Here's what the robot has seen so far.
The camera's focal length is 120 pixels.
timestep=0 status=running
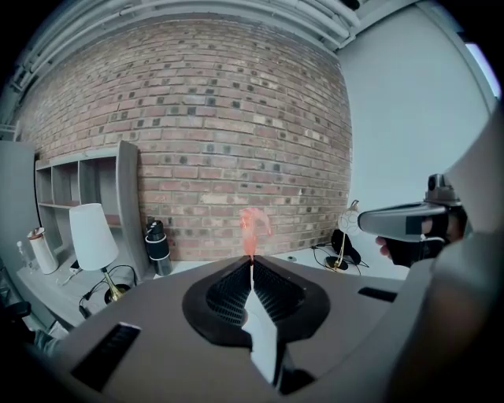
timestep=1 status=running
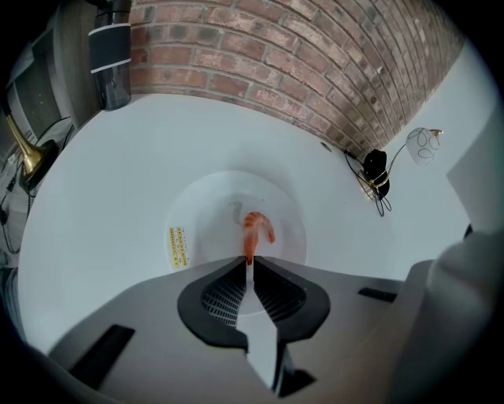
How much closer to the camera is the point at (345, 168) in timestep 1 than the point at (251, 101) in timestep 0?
11.0 centimetres.
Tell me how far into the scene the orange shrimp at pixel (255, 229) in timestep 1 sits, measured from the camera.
12.9 centimetres.
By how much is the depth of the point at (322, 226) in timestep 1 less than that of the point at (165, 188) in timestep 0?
29.4 centimetres.
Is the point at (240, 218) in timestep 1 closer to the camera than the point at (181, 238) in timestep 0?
Yes.
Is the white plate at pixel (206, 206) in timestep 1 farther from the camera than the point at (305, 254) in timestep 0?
No.
